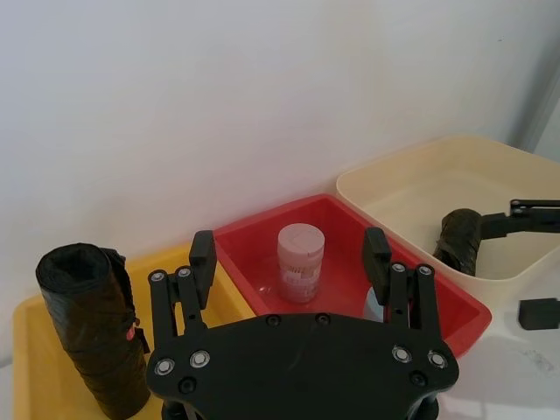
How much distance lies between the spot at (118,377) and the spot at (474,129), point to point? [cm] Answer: About 73.0 centimeters
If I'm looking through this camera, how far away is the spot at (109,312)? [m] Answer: About 0.220 meters
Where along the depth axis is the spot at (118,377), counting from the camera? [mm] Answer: About 253 millimeters
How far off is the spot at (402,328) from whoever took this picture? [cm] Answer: About 11.2 centimeters
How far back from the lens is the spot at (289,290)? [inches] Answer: About 15.1 inches
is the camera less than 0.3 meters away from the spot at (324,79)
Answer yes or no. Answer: No
